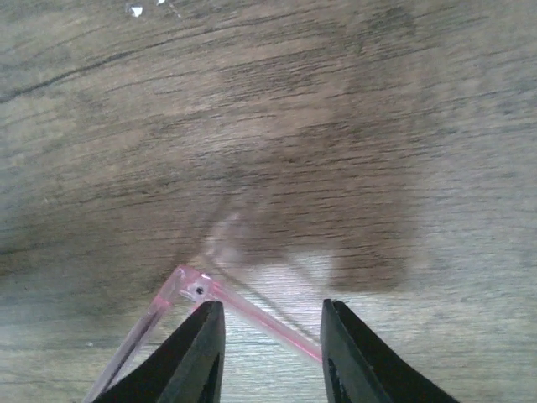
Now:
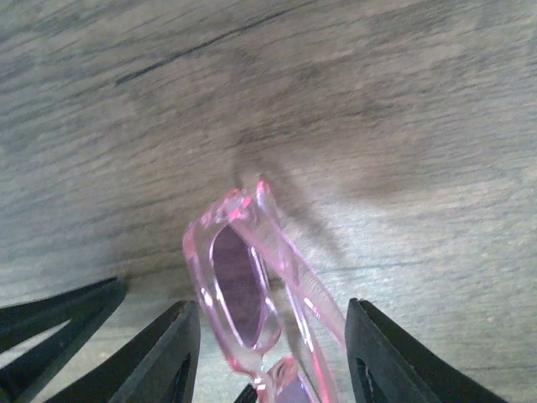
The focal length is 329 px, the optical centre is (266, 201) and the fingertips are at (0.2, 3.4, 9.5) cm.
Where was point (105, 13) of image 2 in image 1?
out of view
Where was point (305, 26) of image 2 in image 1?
[153, 72]
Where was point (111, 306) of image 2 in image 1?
out of view
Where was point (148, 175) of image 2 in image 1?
[4, 222]
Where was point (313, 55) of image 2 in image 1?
[164, 108]
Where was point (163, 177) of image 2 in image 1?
[20, 225]
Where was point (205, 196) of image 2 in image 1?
[68, 251]
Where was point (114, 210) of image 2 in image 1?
out of view
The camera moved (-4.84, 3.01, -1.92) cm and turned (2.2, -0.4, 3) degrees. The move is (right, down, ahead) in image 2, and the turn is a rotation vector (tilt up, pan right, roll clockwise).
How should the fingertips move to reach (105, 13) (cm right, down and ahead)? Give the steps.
Match in image 1: out of view, so can't triangulate
Depth by eye ≈ 12.8 cm
Right of the camera ≈ -6.4 cm
Down from the camera ≈ -7.4 cm
From the fingertips = (right, down, depth) - fingertips = (-6.4, -7.4, 12.8) - (0.2, 3.4, 9.5) = (-6.6, -10.8, 3.3) cm
If I closed now, would that point be between the fingertips? no
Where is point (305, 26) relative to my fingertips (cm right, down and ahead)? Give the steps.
Match in image 1: (153, 72)
Lens distortion: small
With the camera's turn undone = (153, 72) rotated by (-2.2, 0.4, -3) degrees = (151, 93)
Parallax in x = 151 - 305 = -154 px
Pixels from centre = 151 - 266 = -115 px
Depth = (focal length × move right - pixels from centre × move ahead) / parallax = (329 × (-4.84) - (-115) × (-1.92)) / (-154) = (-1592.36 - 220.8) / (-154) = -1813.16 / (-154) = 11.8 cm
Right of the camera = (x - centre x) × depth / focal length = (305 - 266) × 11.8 / 329 = 1.4 cm
Down from the camera = (y - centre y) × depth / focal length = (26 - 201) × 11.8 / 329 = -6.3 cm
From the fingertips = (right, down, depth) - fingertips = (1.4, -6.3, 11.8) - (0.2, 3.4, 9.5) = (1.2, -9.7, 2.3) cm
If I closed now, would that point be between the fingertips? no
